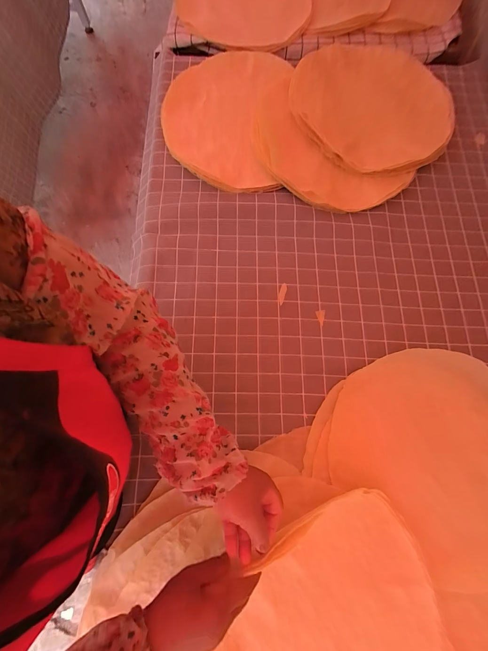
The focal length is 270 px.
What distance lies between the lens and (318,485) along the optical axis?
0.436 m

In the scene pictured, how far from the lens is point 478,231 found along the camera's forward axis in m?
0.577

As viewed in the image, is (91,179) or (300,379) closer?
(300,379)

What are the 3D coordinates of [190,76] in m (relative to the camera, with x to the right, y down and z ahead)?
(-0.120, -0.558, 0.613)

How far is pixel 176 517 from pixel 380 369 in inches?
16.13

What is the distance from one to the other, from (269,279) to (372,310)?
0.207 m

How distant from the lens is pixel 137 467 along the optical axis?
1.465 ft

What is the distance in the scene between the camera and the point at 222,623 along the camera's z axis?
294 mm

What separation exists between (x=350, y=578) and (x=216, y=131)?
0.833 meters

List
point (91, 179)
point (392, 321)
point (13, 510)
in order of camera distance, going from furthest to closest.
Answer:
1. point (91, 179)
2. point (392, 321)
3. point (13, 510)

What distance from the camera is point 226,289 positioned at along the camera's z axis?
527mm

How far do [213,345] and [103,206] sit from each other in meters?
1.336

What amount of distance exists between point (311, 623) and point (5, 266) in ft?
1.823

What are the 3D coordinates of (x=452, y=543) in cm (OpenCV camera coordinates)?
(31.7, 33.2, 41.7)

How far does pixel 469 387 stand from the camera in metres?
0.479

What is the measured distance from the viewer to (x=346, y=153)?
576mm

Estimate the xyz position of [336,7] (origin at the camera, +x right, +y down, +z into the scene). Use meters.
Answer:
(0.242, -0.828, 0.712)

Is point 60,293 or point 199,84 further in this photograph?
point 199,84

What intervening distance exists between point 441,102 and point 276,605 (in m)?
1.031

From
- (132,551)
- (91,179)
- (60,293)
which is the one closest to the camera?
(60,293)

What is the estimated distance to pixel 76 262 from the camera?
0.222 metres

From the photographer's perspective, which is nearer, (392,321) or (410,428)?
(410,428)

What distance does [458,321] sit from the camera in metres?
0.523
